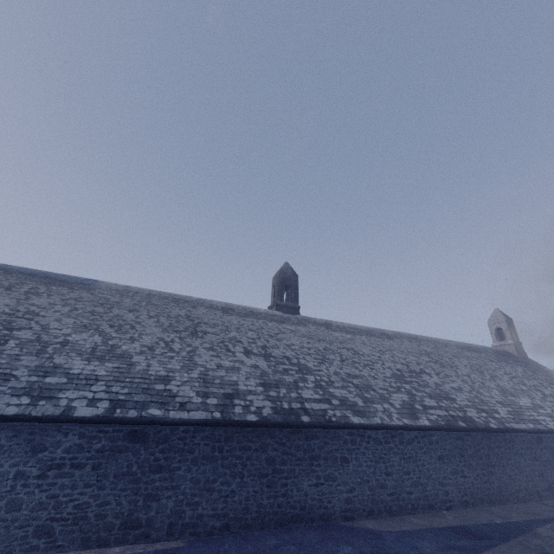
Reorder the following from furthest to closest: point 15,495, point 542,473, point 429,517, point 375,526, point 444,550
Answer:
point 542,473
point 429,517
point 375,526
point 444,550
point 15,495

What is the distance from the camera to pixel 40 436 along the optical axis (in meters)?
7.19

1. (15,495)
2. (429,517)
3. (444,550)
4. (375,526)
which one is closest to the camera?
(15,495)

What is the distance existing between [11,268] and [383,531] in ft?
62.2

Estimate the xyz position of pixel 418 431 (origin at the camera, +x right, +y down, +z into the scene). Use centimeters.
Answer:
(592, 646, 1158)

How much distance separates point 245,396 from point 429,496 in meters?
8.15

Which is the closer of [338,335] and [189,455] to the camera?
[189,455]

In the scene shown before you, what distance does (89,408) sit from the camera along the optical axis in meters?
7.82

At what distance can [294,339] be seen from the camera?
1577 centimetres

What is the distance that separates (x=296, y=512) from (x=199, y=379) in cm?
525

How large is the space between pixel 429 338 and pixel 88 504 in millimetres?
23370

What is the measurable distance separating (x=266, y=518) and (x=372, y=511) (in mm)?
3955

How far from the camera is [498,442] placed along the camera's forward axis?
12945mm

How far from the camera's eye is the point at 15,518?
21.3ft

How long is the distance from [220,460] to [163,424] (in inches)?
82.5

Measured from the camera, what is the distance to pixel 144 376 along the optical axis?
9.55 meters

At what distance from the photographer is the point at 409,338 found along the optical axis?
21656 millimetres

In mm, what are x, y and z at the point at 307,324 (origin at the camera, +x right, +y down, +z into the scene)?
(2058, 3159, 18547)

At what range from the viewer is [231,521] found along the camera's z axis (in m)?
8.03

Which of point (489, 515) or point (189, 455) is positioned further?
point (489, 515)

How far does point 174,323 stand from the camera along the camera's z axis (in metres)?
13.4

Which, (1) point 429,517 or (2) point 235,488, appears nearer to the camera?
(2) point 235,488

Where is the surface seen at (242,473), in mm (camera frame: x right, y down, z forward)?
(-1060, 6104, 8586)
